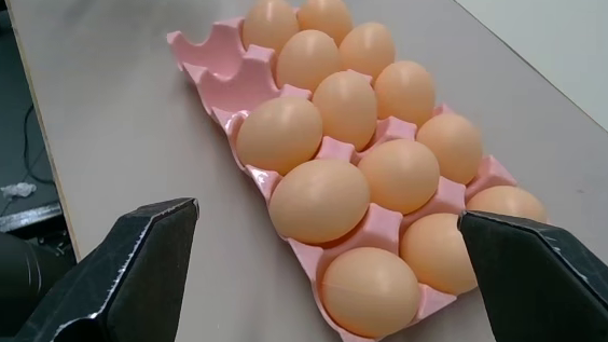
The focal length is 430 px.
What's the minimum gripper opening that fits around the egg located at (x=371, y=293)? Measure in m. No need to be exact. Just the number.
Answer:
0.04
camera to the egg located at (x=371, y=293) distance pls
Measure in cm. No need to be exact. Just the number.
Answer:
17
